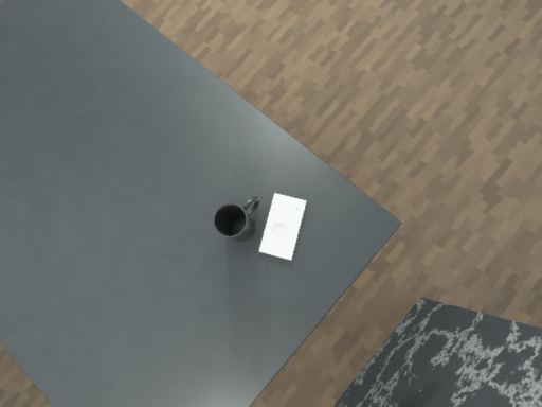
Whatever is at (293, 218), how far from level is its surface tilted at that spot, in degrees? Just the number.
0

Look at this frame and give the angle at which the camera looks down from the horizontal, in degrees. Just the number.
78

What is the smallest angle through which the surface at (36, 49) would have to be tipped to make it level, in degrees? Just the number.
0

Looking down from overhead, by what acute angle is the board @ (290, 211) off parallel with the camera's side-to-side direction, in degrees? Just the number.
75

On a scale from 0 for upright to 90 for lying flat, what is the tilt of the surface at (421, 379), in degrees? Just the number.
0

